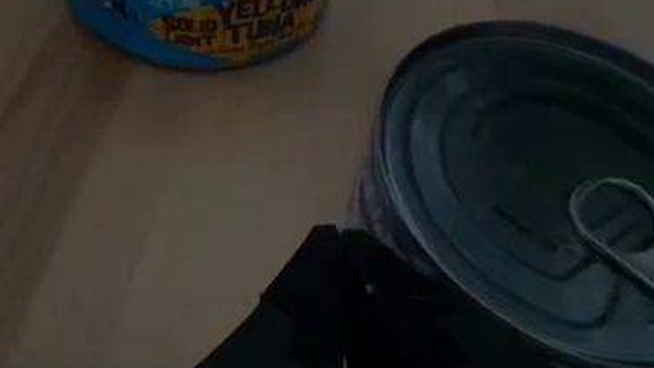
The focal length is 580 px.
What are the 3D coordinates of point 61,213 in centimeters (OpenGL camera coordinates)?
(-6.1, -0.7, -13.0)

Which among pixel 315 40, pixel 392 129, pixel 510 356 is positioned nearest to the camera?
pixel 510 356

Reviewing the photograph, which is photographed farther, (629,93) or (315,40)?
(315,40)

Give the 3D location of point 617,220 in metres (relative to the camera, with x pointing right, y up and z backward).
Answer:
(0.059, -0.007, -0.122)

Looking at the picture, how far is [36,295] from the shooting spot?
0.388 ft

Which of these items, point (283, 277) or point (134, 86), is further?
point (134, 86)

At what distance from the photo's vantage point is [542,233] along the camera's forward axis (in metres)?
0.12

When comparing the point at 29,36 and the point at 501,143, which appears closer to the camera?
the point at 501,143

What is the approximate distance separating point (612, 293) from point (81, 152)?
0.12m

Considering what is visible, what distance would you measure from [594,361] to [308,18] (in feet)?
0.38

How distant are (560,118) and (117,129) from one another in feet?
0.35

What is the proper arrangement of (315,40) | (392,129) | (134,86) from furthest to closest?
(315,40) → (134,86) → (392,129)

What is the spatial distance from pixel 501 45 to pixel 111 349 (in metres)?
0.11

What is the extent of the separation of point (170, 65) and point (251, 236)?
0.06 m

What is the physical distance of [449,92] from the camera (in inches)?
5.02

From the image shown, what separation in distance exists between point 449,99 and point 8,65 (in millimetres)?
118

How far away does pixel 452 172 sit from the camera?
0.393ft

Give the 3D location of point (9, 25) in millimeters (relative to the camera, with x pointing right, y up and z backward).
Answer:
(-92, 46, -161)

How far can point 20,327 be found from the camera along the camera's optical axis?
0.11 metres

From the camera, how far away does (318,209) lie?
0.14 m

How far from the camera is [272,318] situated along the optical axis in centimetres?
7.0

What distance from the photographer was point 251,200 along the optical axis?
141mm

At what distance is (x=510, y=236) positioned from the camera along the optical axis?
11.6cm
